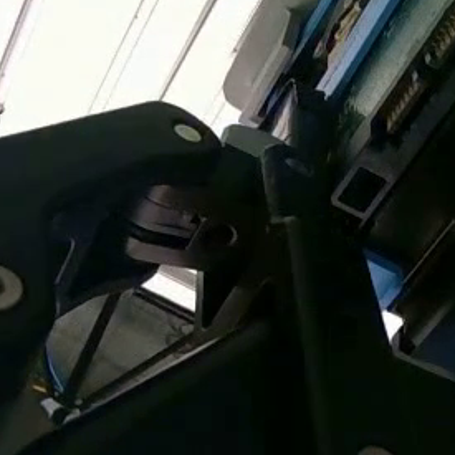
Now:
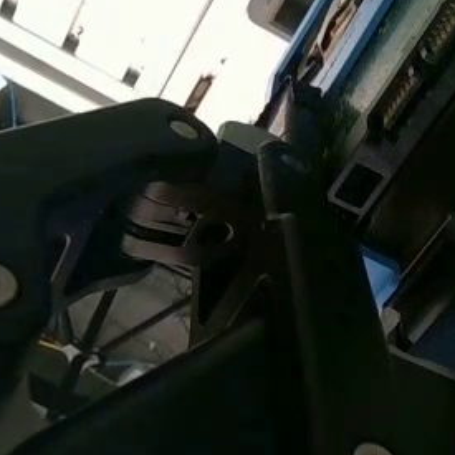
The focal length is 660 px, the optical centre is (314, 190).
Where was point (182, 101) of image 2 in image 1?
hidden
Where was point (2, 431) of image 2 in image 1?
on the gripper
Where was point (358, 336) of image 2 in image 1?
on the gripper
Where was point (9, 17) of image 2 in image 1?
out of view
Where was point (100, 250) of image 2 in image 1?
on the gripper
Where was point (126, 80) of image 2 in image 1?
hidden
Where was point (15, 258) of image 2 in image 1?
on the gripper
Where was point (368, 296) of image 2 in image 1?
on the gripper
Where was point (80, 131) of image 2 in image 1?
on the gripper
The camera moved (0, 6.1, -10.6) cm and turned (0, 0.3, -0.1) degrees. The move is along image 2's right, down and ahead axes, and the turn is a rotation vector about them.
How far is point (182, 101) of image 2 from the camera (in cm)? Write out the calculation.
In image 1: hidden, so can't triangulate
Estimated depth ≈ 41.1 cm
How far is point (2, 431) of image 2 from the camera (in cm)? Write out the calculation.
In image 1: it moves with the camera, so can't triangulate
Estimated depth ≈ 6.5 cm
